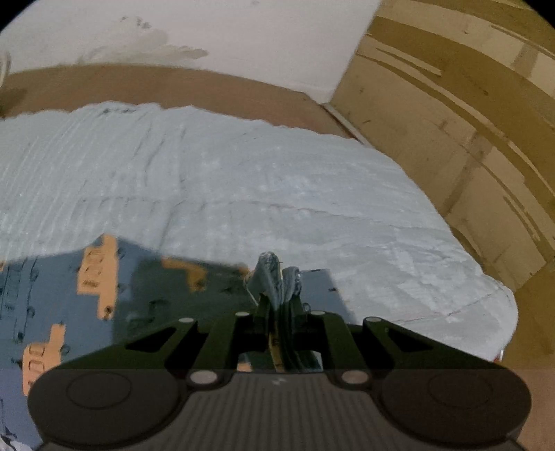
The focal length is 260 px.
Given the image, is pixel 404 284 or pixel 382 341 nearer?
pixel 382 341

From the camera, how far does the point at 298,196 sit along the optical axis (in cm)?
39.8

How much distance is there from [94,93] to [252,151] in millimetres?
622

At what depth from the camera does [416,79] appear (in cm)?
75.9

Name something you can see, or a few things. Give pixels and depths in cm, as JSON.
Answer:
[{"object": "white wall", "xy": [208, 38], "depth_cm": 87.9}, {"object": "brown headboard strip", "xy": [156, 86], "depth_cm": 68.9}, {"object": "pale quilted bed cover", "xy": [242, 180], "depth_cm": 37.3}]

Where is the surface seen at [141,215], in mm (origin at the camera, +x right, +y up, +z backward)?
(-164, 30, -271)

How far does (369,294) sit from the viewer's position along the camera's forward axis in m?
0.309

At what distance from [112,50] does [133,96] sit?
1.912ft

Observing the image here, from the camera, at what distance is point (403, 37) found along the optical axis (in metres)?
0.762

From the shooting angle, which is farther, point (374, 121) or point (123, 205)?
point (374, 121)

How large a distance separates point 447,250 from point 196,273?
504 mm

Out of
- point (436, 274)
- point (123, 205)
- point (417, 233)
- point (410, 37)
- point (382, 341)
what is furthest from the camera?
point (410, 37)

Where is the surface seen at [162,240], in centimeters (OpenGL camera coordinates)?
(-12.9, 0.0, -26.1)

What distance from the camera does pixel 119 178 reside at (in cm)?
29.4

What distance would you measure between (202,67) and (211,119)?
81.1 cm

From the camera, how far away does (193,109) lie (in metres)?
0.486

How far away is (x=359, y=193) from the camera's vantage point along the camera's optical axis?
48.5 cm

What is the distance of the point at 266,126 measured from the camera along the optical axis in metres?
0.533
